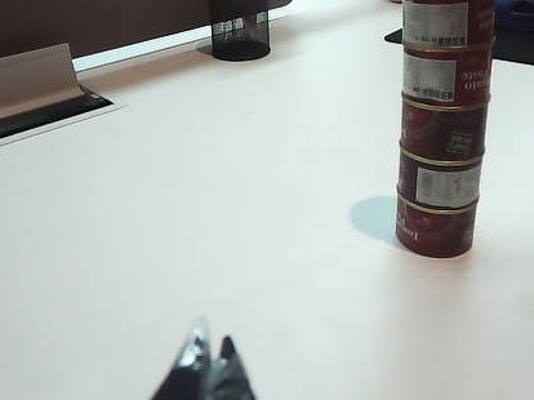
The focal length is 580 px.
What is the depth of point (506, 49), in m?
0.775
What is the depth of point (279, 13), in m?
1.012
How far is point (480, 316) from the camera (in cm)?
34.2
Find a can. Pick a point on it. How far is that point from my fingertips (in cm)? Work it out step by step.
Where the fingertips would meet: pixel (209, 360), depth ≈ 9.5 cm
Can: pixel (449, 4), depth ≈ 32.3 cm
Forward = object depth − fingertip depth = 32.3 − 9.5 = 22.8 cm
Right of the fingertips ≈ 11.0 cm
Down from the fingertips ≈ -10.5 cm
Total distance = √(forward² + right² + down²) = √(22.8² + 11.0² + (-10.5)²) = 27.4 cm
